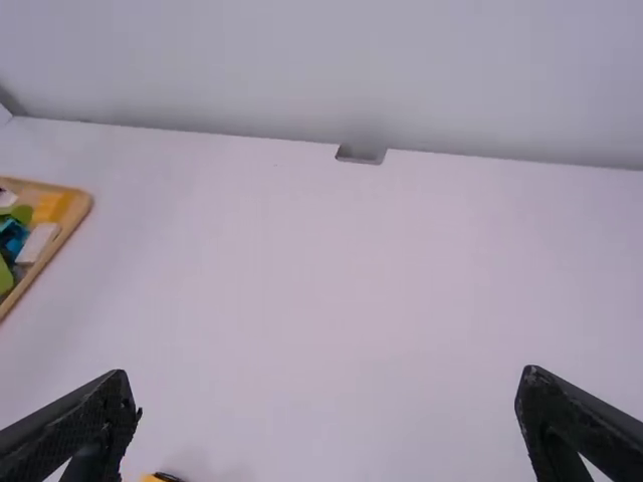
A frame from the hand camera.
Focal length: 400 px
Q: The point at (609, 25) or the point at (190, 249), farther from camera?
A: The point at (190, 249).
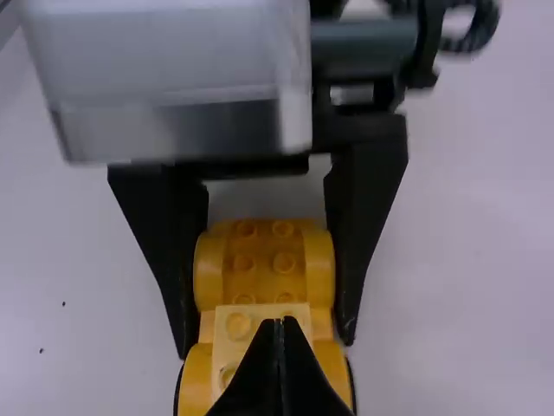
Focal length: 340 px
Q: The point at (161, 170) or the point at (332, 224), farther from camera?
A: The point at (332, 224).
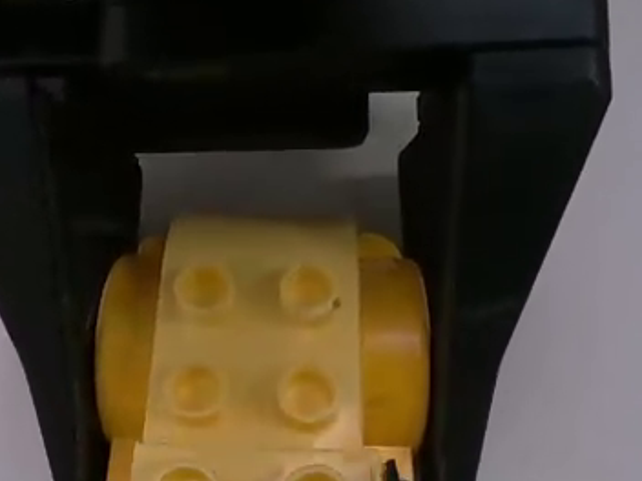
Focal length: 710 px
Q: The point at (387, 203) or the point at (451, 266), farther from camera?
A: The point at (387, 203).
